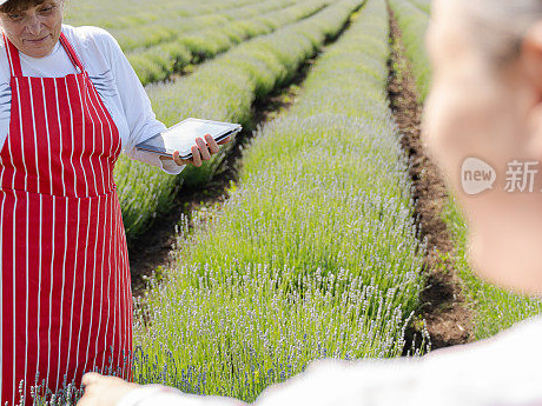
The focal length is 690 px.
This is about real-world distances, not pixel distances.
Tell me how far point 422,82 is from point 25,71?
925cm

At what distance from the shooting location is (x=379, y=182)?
4792 millimetres

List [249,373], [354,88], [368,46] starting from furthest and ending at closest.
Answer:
[368,46] → [354,88] → [249,373]

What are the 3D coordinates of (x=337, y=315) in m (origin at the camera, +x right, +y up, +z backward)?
(0.27, -0.45, -2.79)

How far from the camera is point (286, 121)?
6568mm

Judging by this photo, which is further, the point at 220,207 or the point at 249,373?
the point at 220,207

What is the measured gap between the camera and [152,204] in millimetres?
5121

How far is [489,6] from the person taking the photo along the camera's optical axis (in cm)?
51

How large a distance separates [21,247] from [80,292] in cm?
24

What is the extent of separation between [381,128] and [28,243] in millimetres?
4847

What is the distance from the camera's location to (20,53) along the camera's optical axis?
2.09 m

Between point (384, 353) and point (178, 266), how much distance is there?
1.48 meters

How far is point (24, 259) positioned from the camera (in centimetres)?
210

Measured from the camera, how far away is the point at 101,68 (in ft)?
7.45

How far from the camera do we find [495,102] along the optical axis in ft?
1.71

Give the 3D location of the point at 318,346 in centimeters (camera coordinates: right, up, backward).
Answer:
(16, -49, -239)

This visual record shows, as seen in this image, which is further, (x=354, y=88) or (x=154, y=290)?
(x=354, y=88)

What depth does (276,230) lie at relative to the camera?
3602mm

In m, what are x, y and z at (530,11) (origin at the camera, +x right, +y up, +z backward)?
(0.18, 0.14, -0.49)

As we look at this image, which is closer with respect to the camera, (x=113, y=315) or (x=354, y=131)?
(x=113, y=315)

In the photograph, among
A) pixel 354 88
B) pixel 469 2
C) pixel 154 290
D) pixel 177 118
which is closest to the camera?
pixel 469 2

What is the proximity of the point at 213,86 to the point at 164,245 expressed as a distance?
3181mm

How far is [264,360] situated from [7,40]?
1.30m
